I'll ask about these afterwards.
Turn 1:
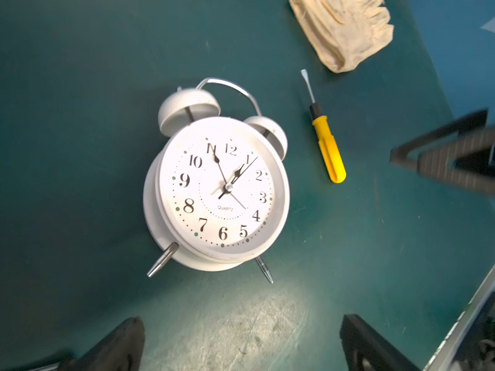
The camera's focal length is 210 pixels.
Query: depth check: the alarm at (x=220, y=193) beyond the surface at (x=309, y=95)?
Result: No.
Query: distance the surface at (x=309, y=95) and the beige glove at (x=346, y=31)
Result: 14.0 cm.
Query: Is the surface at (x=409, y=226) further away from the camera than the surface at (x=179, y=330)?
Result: Yes.
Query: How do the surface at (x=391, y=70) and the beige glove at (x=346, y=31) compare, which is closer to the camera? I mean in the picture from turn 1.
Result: The beige glove at (x=346, y=31).
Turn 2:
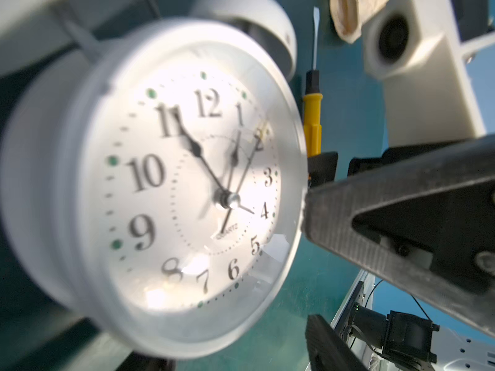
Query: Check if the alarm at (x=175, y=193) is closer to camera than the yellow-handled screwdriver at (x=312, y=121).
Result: Yes.
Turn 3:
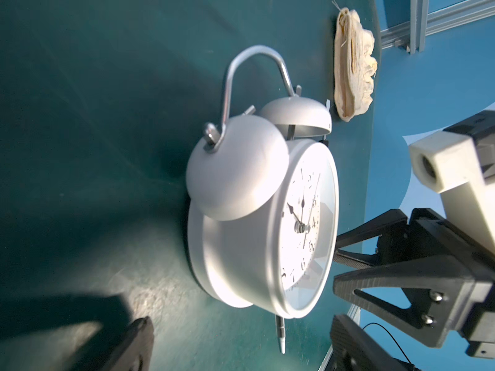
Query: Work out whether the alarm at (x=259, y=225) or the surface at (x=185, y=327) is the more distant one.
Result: The surface at (x=185, y=327).
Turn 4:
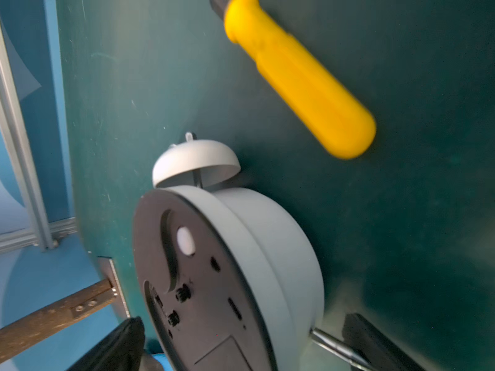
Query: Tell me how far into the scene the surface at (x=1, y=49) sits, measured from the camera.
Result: 29.9 cm.
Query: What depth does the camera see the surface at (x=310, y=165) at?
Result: 10.1 cm.
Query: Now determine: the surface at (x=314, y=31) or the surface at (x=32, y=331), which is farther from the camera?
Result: The surface at (x=32, y=331).
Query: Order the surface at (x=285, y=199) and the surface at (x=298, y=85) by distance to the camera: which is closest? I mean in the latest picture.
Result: The surface at (x=298, y=85).
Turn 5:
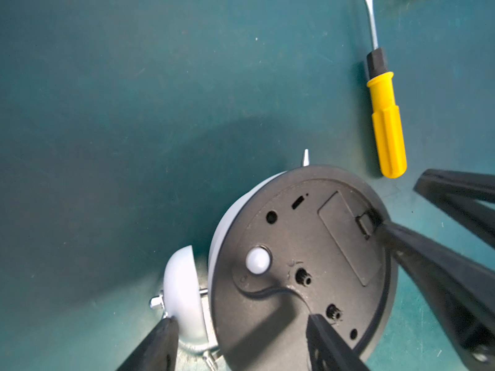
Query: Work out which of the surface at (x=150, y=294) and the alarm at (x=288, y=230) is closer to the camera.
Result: The alarm at (x=288, y=230).
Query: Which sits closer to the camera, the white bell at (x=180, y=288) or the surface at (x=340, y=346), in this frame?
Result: The surface at (x=340, y=346).
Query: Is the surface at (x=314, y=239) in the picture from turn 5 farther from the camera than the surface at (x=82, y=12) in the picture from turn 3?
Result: Yes.
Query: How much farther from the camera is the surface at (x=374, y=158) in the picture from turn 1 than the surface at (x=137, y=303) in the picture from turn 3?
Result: 22.3 cm.
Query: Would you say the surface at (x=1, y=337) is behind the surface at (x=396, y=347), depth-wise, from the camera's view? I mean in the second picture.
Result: No.
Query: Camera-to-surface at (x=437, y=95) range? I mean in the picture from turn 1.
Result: 46.2 cm.
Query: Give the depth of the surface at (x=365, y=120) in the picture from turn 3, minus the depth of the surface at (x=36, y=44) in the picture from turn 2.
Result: 44.1 cm.
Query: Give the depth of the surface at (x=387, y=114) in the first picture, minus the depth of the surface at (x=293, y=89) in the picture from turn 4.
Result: 27.6 cm.
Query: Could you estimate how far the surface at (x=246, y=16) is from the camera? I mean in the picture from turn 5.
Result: 14.9 cm.
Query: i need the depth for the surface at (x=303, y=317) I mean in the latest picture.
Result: 10.2 cm.
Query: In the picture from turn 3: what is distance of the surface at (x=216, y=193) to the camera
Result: 8.0 cm.
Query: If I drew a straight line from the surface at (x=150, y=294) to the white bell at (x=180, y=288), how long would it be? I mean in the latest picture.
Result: 4.5 cm.
